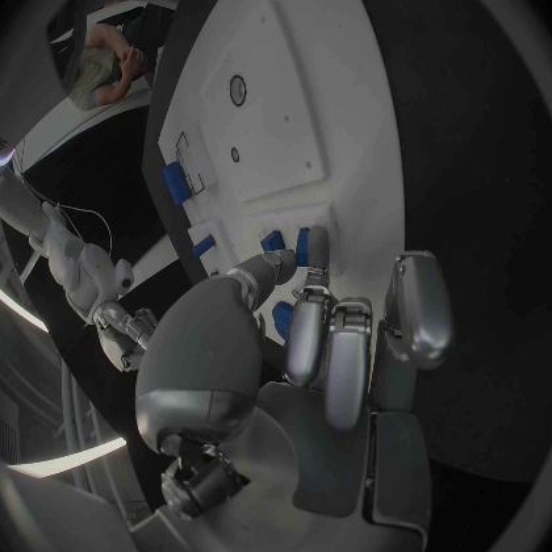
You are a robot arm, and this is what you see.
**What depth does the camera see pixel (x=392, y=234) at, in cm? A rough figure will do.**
11 cm

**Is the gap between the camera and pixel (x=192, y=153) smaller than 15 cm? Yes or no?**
no

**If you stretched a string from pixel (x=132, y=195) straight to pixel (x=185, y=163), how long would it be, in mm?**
1221 mm

